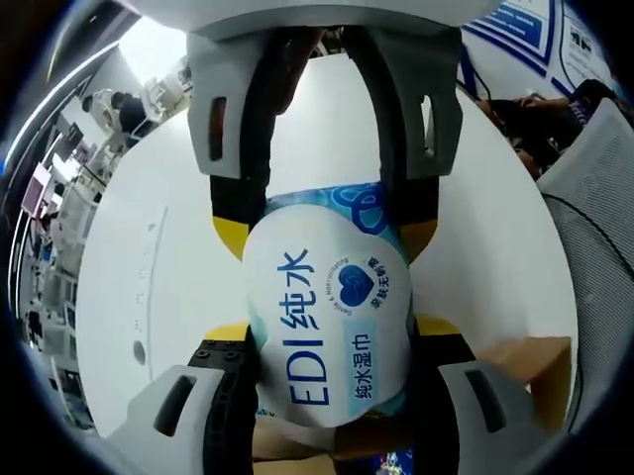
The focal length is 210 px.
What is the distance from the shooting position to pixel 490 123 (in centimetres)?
23.2

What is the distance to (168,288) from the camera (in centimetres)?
20.9

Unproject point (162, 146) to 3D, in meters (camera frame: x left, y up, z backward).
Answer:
(0.434, 0.221, -0.402)

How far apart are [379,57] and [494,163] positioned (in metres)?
0.254

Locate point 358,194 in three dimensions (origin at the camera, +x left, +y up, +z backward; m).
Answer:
(-0.015, 0.017, -0.100)

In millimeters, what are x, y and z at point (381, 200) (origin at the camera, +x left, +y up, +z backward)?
(-26, 14, -97)

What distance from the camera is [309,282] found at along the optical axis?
0.083 meters

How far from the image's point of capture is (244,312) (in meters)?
0.181

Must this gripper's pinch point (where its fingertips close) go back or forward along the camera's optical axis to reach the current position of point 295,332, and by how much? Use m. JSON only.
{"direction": "back", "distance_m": 0.047}

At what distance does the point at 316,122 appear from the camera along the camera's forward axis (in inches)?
11.19

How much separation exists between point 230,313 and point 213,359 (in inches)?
5.34

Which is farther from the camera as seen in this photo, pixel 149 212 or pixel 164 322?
pixel 149 212

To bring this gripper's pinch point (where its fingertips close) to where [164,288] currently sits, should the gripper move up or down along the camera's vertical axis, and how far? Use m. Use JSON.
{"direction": "down", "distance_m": 0.027}

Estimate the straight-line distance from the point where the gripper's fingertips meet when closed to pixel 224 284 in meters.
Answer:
0.128

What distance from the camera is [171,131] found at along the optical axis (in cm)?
43.5

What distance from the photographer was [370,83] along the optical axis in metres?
0.065

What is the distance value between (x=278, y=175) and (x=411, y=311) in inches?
8.51

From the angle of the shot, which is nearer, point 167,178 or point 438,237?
point 438,237

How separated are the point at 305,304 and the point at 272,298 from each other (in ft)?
0.048

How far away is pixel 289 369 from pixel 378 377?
37mm

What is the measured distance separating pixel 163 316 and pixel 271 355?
0.226 meters

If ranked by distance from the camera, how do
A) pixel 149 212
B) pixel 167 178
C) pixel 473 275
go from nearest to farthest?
pixel 473 275 → pixel 149 212 → pixel 167 178

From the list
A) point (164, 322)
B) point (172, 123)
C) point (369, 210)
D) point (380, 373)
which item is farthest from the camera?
point (172, 123)

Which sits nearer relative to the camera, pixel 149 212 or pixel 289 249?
pixel 289 249

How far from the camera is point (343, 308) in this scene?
0.257 ft

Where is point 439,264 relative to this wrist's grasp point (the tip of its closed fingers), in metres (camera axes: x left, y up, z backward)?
(-0.104, 0.019, -0.043)

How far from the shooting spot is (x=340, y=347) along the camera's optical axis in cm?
7.3
